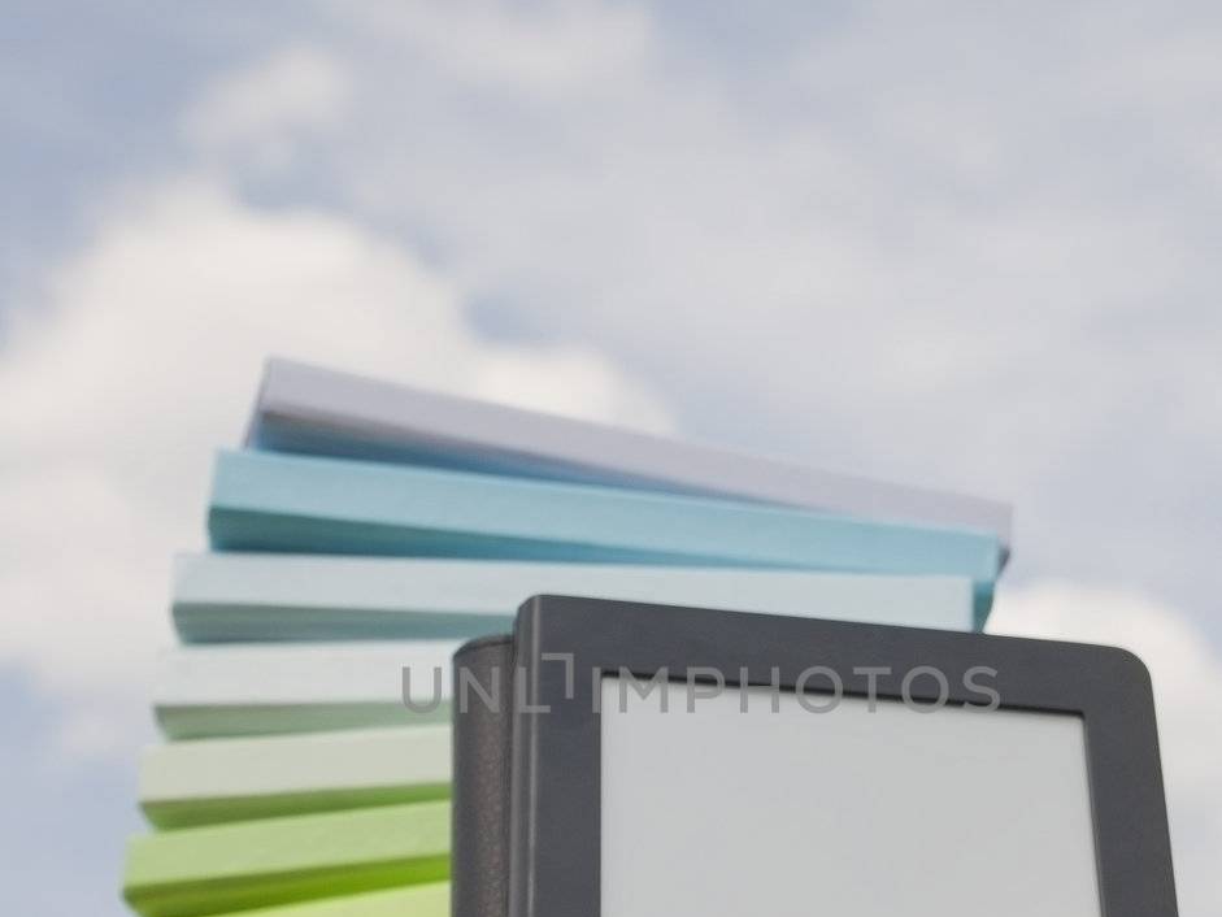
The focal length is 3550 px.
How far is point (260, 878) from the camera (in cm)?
81.4
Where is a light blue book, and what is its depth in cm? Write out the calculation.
Location: (504, 590)
Opposite edges: (173, 603), (972, 590)
Span in the image = √((972 - 173)² + (603 - 590)²) = 799 px
True span ≈ 19.1 cm
Distance = focal length × true span / span in the image = 3550 × 19.1 / 799 = 84.9 cm
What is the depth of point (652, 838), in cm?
59.3
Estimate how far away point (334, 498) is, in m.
0.850
